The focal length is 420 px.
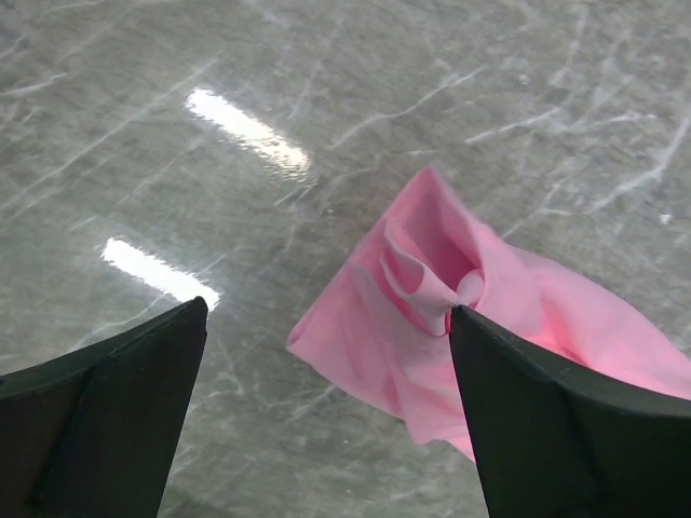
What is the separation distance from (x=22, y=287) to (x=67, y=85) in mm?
134

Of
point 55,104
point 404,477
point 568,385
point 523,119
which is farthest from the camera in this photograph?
point 404,477

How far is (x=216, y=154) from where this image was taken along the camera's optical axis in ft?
0.94

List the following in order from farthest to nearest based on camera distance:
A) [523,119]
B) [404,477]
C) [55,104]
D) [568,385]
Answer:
1. [404,477]
2. [523,119]
3. [55,104]
4. [568,385]

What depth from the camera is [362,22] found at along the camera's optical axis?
29.1 cm

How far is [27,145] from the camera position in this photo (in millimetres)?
265

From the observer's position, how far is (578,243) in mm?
348

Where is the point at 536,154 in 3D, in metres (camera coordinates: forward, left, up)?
(0.329, -0.151, 0.084)

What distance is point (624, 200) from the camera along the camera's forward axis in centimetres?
35.0

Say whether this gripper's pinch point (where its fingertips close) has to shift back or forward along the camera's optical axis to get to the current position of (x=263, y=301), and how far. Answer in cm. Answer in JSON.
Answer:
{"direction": "forward", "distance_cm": 15.7}

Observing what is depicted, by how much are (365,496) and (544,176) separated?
29.8cm

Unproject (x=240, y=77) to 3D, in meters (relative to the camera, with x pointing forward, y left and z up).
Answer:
(0.282, 0.070, 0.124)

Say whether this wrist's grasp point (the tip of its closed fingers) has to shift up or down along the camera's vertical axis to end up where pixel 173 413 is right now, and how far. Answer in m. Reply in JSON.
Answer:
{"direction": "down", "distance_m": 0.027}

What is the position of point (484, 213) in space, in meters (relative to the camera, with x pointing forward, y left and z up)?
(0.328, -0.109, 0.038)

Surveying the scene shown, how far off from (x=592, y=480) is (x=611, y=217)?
0.35 m

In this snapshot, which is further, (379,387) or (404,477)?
(404,477)

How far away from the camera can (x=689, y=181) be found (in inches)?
14.14

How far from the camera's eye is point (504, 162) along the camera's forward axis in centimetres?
32.5

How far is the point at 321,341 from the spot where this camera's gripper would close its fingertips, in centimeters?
17.1

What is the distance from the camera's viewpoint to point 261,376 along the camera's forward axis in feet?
1.03

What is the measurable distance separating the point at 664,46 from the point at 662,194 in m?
0.12

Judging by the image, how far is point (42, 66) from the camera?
0.26 metres

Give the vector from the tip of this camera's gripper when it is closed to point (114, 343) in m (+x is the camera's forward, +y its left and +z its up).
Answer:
(-0.046, 0.051, -0.003)

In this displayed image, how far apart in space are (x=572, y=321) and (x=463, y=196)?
0.456 feet

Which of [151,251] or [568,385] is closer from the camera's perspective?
[568,385]

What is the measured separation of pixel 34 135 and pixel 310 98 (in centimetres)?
17.8

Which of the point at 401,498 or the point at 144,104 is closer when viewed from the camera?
the point at 144,104
